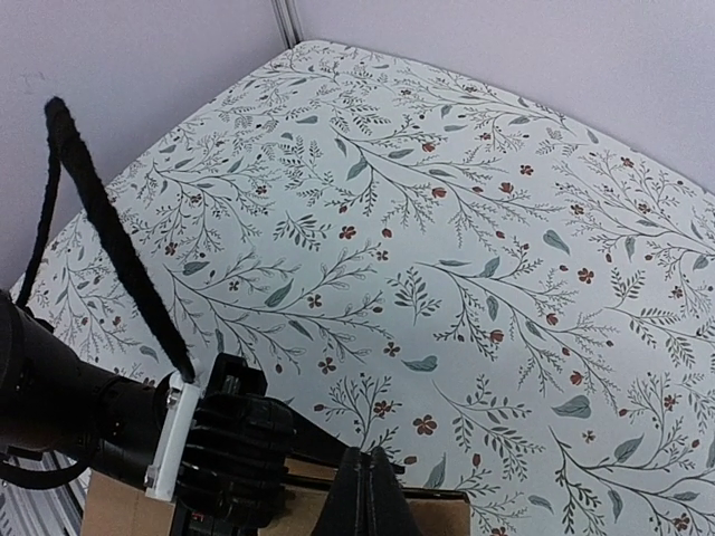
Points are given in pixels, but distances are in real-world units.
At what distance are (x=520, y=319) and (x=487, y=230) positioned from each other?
97 millimetres

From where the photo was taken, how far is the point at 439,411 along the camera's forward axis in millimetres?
273

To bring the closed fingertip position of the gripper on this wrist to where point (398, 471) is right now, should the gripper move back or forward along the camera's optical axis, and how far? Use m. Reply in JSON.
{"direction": "forward", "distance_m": 0.159}

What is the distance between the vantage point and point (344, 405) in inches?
11.30

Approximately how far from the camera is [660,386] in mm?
245

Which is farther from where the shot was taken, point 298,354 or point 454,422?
point 298,354

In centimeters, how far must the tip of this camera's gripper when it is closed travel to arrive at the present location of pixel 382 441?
19.2

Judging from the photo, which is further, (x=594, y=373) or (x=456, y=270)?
(x=456, y=270)

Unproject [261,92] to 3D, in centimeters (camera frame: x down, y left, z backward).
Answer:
(-28.1, 15.8, -56.2)

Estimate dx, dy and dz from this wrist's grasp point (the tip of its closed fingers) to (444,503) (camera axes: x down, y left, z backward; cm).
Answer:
(1.7, -2.4, -0.2)

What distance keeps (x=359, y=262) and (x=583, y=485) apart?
0.276 m

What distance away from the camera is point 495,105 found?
1.511 feet

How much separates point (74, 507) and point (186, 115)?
2.065ft

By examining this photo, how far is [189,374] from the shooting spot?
101 mm

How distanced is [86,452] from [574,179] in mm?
483

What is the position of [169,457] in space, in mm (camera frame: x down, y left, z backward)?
(51, 51, -84)

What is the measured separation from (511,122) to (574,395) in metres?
0.340

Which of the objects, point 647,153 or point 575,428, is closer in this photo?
point 575,428

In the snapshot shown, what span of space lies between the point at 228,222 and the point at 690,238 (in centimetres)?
52.6

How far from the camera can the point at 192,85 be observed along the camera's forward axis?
58.7cm

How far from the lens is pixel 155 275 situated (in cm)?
38.7

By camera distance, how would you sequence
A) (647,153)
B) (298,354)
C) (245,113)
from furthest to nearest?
(245,113)
(647,153)
(298,354)

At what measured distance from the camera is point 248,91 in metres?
0.572

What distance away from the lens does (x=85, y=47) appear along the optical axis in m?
0.399

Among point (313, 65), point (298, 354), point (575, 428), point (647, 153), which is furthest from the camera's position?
point (313, 65)

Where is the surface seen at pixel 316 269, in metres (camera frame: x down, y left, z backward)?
(0.004, 0.040, -0.360)

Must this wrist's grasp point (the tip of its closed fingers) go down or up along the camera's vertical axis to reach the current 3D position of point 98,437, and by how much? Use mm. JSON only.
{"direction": "down", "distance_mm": 30}
